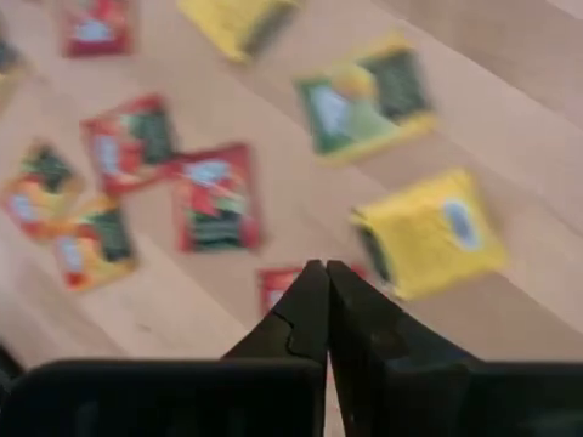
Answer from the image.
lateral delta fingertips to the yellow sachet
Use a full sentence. Measured sideways from the fingers, the position of the yellow sachet is 7.7 centimeters to the right.
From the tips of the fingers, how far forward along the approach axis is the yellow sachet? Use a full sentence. Projected onto the approach axis, the distance from the fingertips to the yellow sachet comes to 13.1 centimeters.
